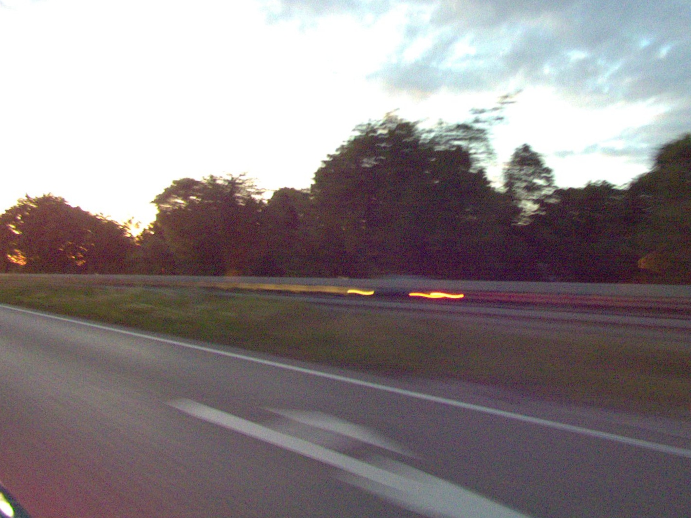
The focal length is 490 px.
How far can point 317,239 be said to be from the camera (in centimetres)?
3077

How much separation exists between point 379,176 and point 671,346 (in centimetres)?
1922

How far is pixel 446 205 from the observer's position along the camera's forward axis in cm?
2216

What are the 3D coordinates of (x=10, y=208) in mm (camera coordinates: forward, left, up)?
(74560, 48055, 7097)

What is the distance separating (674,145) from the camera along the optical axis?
30573 millimetres

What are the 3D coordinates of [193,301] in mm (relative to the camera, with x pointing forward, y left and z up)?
(14498, 4360, -1200)

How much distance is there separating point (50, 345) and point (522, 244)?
26063 millimetres

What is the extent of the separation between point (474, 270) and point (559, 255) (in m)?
12.0

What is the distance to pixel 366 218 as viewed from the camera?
27612mm

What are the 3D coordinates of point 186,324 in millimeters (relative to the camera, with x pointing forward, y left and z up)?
(11604, 3641, -1473)

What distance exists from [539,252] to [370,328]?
26.8 m

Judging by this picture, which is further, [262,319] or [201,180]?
[201,180]

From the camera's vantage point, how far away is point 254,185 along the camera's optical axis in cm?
3864

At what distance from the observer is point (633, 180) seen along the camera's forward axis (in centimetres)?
3116

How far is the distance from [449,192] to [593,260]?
1493 centimetres

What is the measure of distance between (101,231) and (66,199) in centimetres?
2770

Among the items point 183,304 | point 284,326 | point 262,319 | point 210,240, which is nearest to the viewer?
point 284,326

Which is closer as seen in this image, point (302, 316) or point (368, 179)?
point (302, 316)

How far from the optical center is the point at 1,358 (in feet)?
28.3

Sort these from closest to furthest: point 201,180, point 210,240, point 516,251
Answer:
point 516,251, point 201,180, point 210,240

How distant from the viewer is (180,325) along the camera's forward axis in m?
11.5

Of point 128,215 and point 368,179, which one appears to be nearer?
point 368,179

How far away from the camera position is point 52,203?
73984mm
